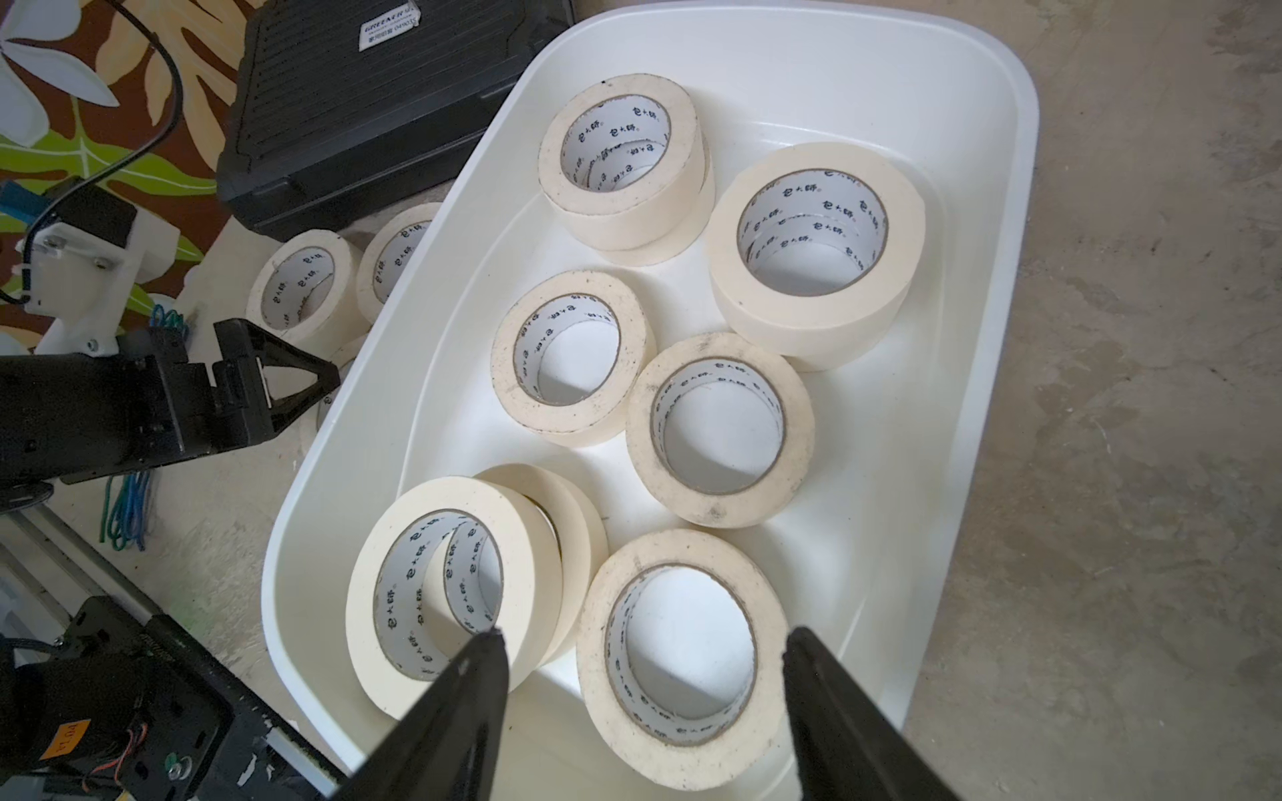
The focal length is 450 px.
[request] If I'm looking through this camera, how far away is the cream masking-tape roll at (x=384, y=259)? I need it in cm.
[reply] 39.7 cm
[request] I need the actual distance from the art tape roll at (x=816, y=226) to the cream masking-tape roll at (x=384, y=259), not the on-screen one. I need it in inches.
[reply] 14.1 in
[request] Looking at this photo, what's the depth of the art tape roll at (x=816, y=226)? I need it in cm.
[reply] 31.6 cm
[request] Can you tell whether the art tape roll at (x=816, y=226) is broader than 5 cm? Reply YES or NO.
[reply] YES
